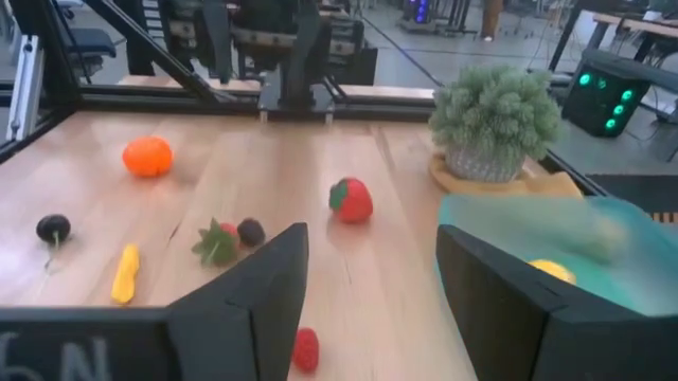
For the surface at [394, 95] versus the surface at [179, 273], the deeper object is the surface at [394, 95].
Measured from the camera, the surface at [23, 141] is 44.3 cm away.
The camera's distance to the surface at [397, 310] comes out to 27.8 cm.
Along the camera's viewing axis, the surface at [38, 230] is 29.4 cm out.
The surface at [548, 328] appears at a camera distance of 5.9 cm.
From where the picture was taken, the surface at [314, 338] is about 23.4 cm away.
